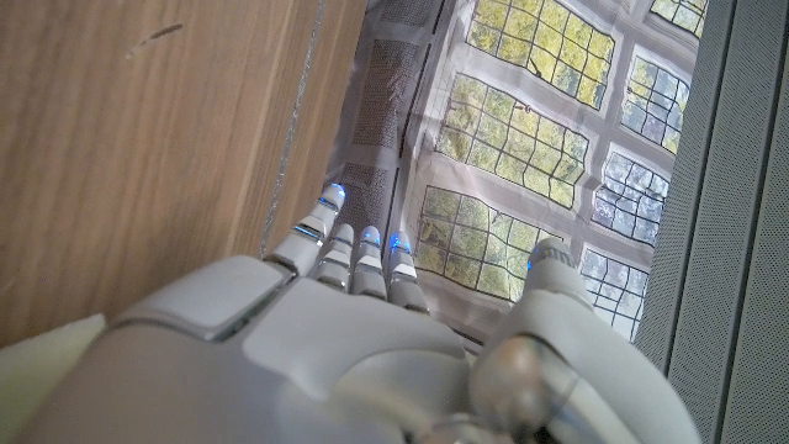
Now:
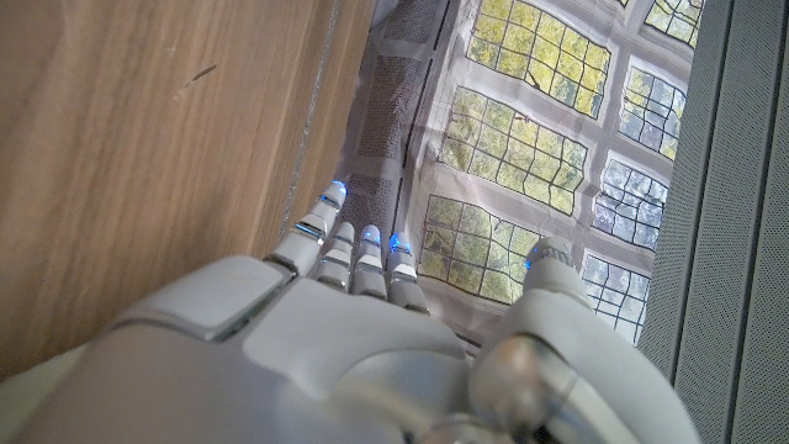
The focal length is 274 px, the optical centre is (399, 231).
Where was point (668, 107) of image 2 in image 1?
[672, 99]
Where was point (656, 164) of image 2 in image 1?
[658, 158]
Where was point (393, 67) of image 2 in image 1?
[390, 51]
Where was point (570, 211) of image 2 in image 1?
[570, 204]
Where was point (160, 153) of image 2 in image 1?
[110, 122]
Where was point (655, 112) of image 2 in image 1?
[658, 104]
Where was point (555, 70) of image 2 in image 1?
[557, 58]
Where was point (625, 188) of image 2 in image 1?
[626, 181]
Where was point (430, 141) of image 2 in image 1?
[428, 129]
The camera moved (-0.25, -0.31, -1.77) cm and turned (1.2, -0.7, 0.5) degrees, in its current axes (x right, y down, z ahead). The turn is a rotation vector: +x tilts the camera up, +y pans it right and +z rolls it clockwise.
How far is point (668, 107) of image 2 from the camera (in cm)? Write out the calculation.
Match in image 1: (672, 99)
Lens distortion: small, but non-square pixels can throw off triangulation
Estimated depth ≈ 68.7 cm
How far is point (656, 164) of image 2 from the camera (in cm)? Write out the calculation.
Match in image 1: (658, 158)
Lens distortion: small
Without the rotation = (658, 158) rotated by (-1.2, 0.7, -0.5) degrees = (662, 161)
Disparity in x = 662 - 656 = 6 px, too small to triangulate
Estimated depth ≈ 68.0 cm
